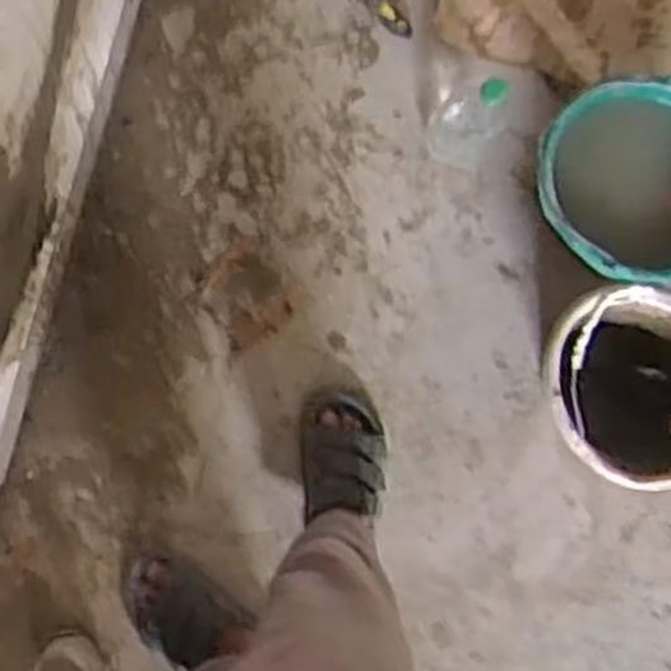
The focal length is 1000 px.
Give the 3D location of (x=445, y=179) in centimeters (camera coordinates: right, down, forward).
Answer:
(15.9, -22.8, 145.5)

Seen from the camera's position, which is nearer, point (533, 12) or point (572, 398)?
point (572, 398)

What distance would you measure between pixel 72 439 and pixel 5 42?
67.4cm

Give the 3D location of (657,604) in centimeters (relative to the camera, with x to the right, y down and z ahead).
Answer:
(43.7, 36.2, 146.9)

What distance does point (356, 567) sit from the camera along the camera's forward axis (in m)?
0.934

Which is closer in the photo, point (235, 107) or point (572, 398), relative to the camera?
point (572, 398)

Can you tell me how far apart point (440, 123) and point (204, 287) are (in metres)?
0.412

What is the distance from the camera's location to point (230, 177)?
1.438 meters

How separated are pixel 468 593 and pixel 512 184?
57.7 cm

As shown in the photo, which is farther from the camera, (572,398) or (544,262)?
(544,262)

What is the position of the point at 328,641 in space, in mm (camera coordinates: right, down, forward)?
(-7, 217, 754)

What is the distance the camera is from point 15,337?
1.259m

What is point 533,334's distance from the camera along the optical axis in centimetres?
148.2

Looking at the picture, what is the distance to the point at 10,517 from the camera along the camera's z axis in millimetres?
1400

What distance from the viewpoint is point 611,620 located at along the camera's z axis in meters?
1.468

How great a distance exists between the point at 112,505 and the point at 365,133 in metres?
0.645

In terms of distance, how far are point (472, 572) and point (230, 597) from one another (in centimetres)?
33.8

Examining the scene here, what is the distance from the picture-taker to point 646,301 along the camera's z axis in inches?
52.44

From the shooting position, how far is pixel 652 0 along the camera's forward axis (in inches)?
59.97

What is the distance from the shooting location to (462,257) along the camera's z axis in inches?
57.85

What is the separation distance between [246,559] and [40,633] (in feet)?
0.967
